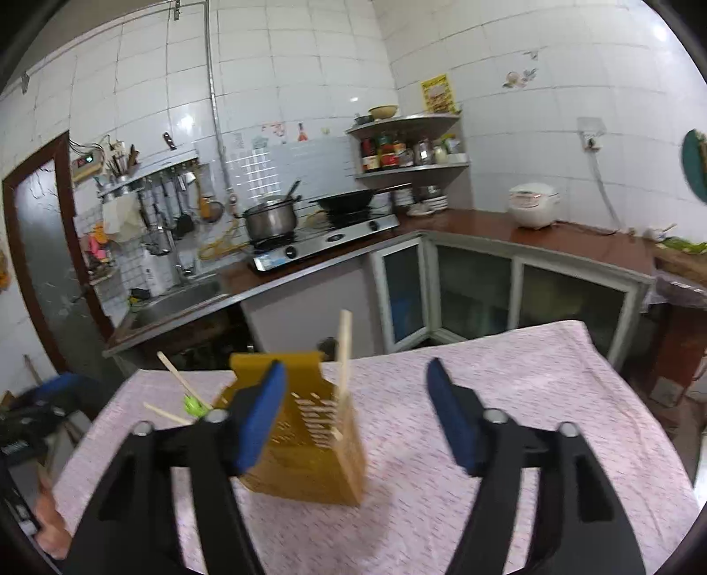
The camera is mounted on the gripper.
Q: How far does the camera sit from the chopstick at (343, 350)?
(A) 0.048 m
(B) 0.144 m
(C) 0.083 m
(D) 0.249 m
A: D
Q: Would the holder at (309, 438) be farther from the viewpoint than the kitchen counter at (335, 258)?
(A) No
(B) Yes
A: A
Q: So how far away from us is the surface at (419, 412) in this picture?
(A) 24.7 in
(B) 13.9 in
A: B
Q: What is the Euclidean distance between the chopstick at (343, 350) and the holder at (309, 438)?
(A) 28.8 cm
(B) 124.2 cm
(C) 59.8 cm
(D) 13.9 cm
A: D
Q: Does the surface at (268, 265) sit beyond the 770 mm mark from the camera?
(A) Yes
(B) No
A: A
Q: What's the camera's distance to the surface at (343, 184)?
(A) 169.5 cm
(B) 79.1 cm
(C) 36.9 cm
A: A
